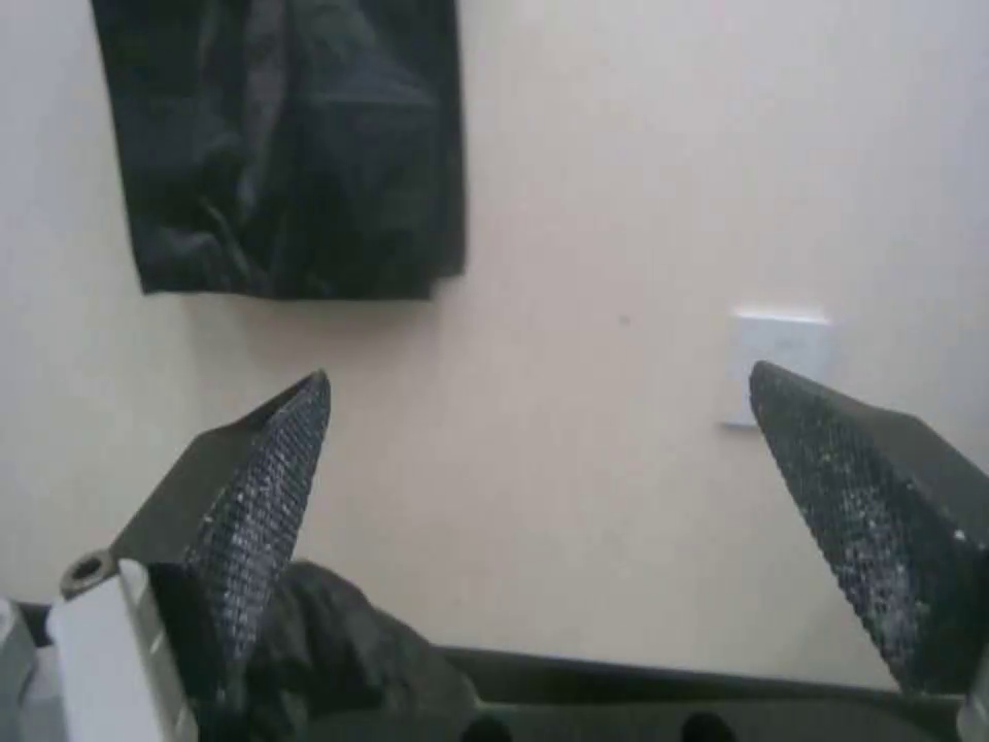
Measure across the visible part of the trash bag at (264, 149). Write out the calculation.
Real span ≈ 30.8 cm
Endpoints: (118, 149), (462, 149)
Span in the image = 462 - 118 = 344 px
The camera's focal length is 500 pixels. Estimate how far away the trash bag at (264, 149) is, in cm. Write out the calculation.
Distance = focal length · real span / span in the image = 500 · 30.8 / 344 = 44.8 cm
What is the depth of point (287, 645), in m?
0.359
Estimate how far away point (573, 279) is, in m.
0.509
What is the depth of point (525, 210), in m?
0.494
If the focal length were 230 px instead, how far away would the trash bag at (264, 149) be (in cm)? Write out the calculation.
Distance = focal length · real span / span in the image = 230 · 30.8 / 344 = 20.6 cm
